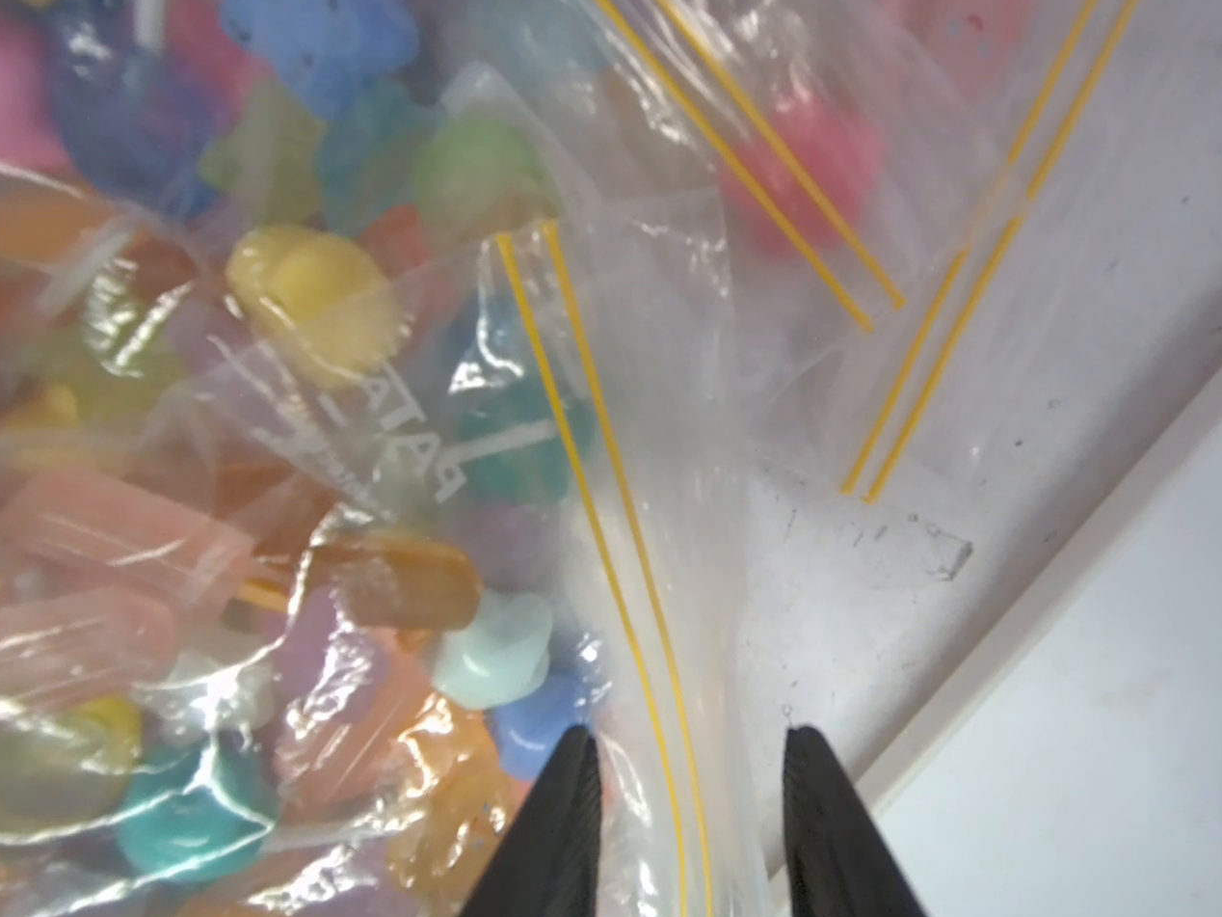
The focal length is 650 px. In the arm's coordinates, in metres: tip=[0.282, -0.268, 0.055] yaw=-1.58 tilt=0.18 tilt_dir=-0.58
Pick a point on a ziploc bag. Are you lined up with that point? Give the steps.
Ziploc bag: pixel (204, 660)
Where the gripper would land: (686, 611)
Error right in the image ≈ -0.070 m
Error up in the image ≈ 0.015 m, ignoring height (the point only appears below the landing spot because of the viewpoint)
Image right, in the arm's axes = (cos(yaw), sin(yaw)) = (cos(-1.58), sin(-1.58)) = (-0.009, -1.000)
Image up, in the arm's axes = (-sin(yaw), cos(yaw)) = (1.000, -0.009)
Move = error right × image right + error up × image up = -0.070 × (-0.009, -1.000) + 0.015 × (1.000, -0.009) = (0.016, 0.070) m
Goal = tip + move = (0.282, -0.268) + (0.016, 0.070) = (0.298, -0.198) m
Length of the move = √(0.016² + 0.070²) = 0.072 m
Lined up (within 0.02 m)? 0.072 ≥ 0.02, so no
